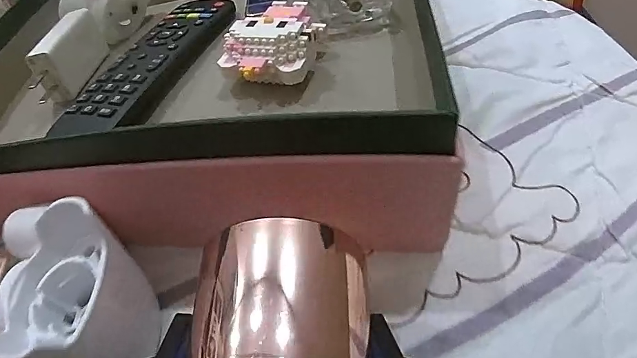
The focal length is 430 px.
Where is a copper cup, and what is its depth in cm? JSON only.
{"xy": [282, 296], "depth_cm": 9.8}
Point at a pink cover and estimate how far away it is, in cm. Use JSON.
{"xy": [393, 203], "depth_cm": 12.1}
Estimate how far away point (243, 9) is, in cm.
25.8
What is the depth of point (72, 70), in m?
0.228
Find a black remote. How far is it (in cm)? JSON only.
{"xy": [132, 85], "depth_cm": 19.6}
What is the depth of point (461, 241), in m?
0.138
